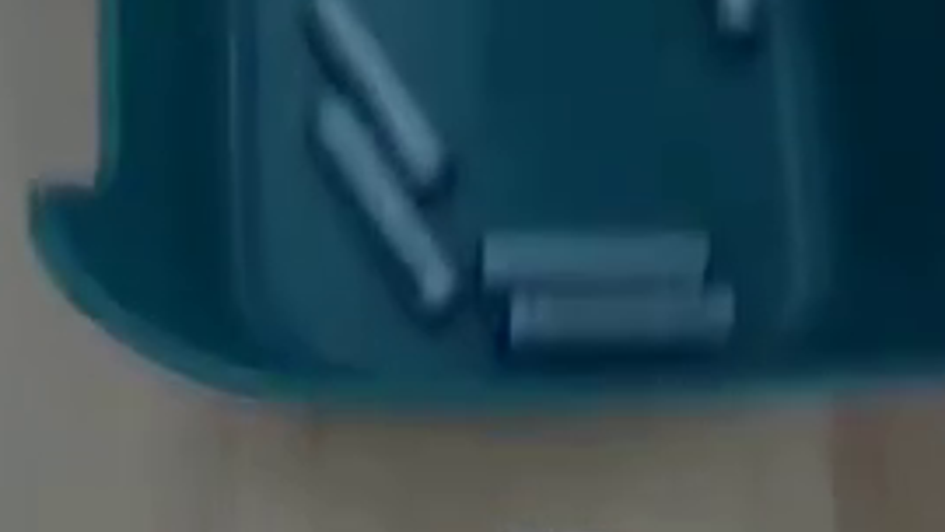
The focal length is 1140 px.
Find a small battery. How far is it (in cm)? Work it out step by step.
Location: (341, 131)
Opposite edges: (322, 103), (449, 308)
Size in the image = √((449 − 322)² + (308 − 103)²) = 241 px
Real size ≈ 4.6 cm
Depth = focal length × real size / size in the image = 1140 × 4.6 / 241 = 21.8 cm
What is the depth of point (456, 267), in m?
0.21
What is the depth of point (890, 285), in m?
0.20
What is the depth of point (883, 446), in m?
0.21
